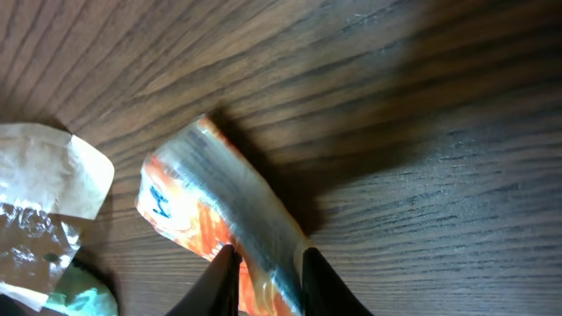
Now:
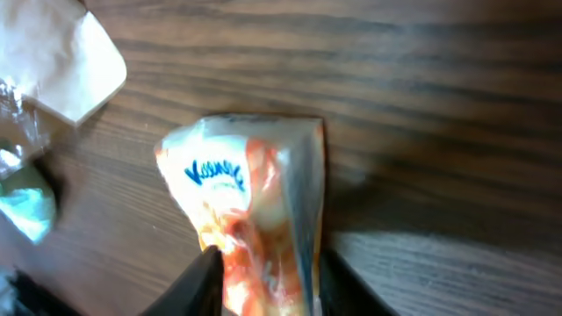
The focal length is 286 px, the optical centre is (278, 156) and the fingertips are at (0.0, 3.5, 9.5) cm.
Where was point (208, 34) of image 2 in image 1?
[147, 113]
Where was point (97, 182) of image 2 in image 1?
[134, 264]
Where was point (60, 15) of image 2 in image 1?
[54, 145]
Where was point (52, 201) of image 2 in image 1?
[110, 296]
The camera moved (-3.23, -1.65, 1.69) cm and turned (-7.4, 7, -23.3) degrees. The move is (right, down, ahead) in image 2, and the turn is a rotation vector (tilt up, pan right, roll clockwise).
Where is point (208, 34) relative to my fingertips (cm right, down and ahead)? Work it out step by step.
Same point in image 1: (147, 113)
Lens distortion: small
With the camera's turn undone = (147, 113) rotated by (7.4, -7, 23.3) degrees = (136, 9)
Parallax in x = 136 - 208 = -72 px
Pixels from centre = 136 - 278 = -142 px
Depth = (focal length × move right - pixels from centre × move ahead) / parallax = (286 × (-3.23) - (-142) × 1.69) / (-72) = (-923.78 - (-239.98)) / (-72) = -683.8 / (-72) = 9.5 cm
Right of the camera = (x - centre x) × depth / focal length = (208 - 278) × 9.5 / 286 = -2.3 cm
Down from the camera = (y - centre y) × depth / focal length = (34 - 156) × 9.5 / 286 = -4.1 cm
From the fingertips = (right, down, depth) - fingertips = (-2.3, -4.1, 9.5) - (0.0, 3.5, 9.5) = (-2.3, -7.6, 0.0) cm
Would the fingertips close on that exact spot? no
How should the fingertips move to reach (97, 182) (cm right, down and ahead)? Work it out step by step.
Same point in image 1: (134, 264)
Lens distortion: small
With the camera's turn undone = (134, 264) rotated by (7.4, -7, 23.3) degrees = (66, 156)
Parallax in x = 66 - 97 = -31 px
Pixels from centre = 66 - 278 = -212 px
Depth = (focal length × move right - pixels from centre × move ahead) / parallax = (286 × (-3.23) - (-212) × 1.69) / (-31) = (-923.78 - (-358.28)) / (-31) = -565.5 / (-31) = 18.2 cm
Right of the camera = (x - centre x) × depth / focal length = (97 - 278) × 18.2 / 286 = -11.5 cm
Down from the camera = (y - centre y) × depth / focal length = (182 - 156) × 18.2 / 286 = 1.7 cm
From the fingertips = (right, down, depth) - fingertips = (-11.5, 1.7, 18.2) - (0.0, 3.5, 9.5) = (-11.5, -1.8, 8.7) cm
Would the fingertips close on that exact spot? no
